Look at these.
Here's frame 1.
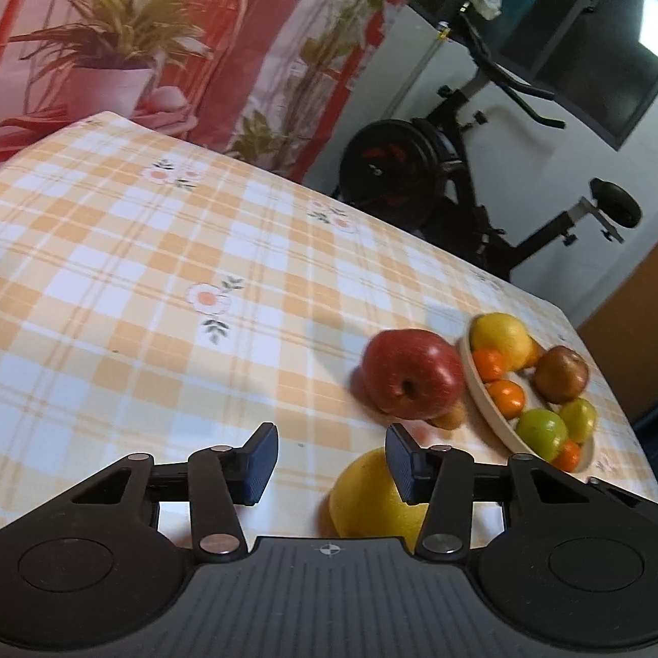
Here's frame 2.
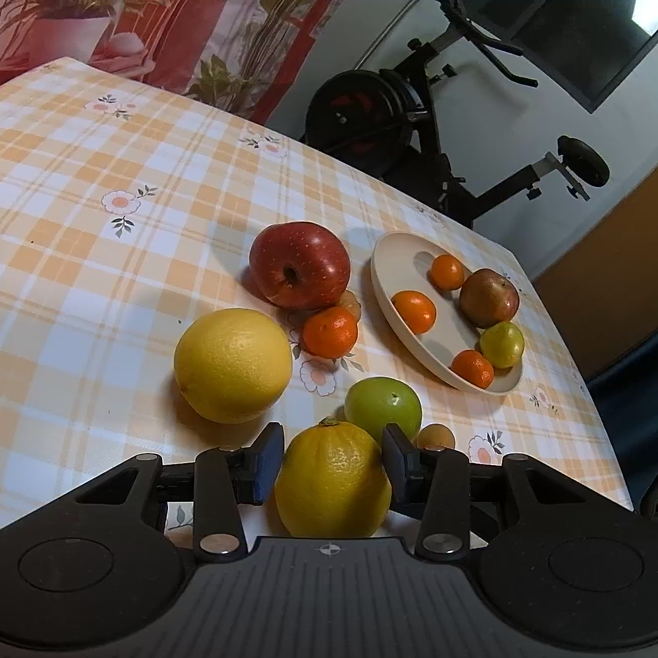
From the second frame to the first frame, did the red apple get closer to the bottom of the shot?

Yes

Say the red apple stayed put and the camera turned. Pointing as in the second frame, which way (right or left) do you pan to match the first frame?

Left

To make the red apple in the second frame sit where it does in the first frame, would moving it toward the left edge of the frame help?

No

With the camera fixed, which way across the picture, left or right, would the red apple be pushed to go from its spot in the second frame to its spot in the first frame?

Right

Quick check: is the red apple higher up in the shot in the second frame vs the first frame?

Yes

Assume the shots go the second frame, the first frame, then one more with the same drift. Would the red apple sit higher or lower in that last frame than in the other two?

Lower

